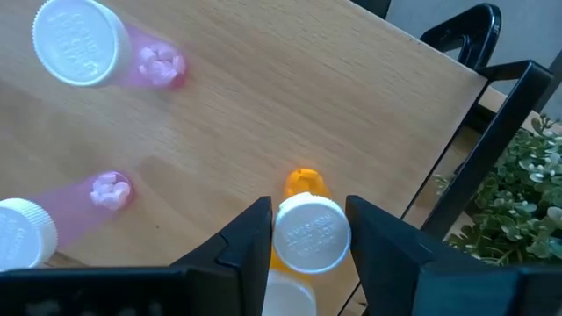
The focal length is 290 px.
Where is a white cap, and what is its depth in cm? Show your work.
Position in the image: (311, 229)
Edge pixels: (301, 272), (323, 196)
Apparent span = sqrt((323 - 301)^2 + (272 - 196)^2) = 79 px
Physical span: about 2.6 cm
Depth = focal length * physical span / apparent span = 290 * 2.6 / 79 = 9.5 cm
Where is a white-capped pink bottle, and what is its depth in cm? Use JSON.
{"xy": [97, 52], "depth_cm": 8.5}
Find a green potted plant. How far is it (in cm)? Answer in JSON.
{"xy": [512, 236], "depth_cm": 16.1}
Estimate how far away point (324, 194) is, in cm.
15.2
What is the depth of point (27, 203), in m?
0.100
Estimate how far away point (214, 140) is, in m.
0.152
